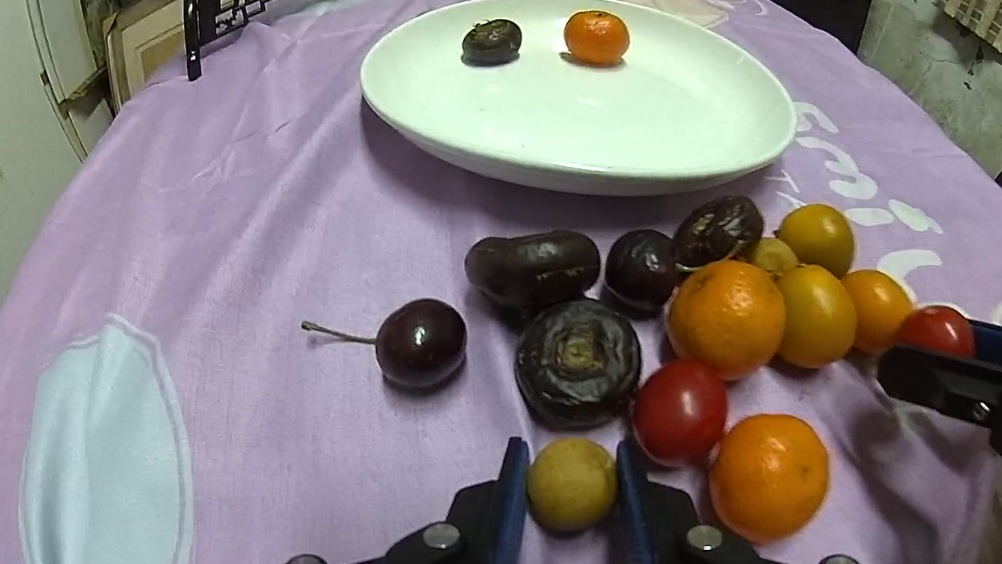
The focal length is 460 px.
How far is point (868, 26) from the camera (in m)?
1.14
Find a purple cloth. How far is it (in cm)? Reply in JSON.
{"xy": [199, 444], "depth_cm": 11.7}
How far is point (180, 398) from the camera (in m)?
0.12
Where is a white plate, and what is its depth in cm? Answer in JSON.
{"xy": [688, 114], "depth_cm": 25.0}
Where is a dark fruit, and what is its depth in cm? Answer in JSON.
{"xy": [576, 353], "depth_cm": 13.6}
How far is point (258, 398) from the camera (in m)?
0.13
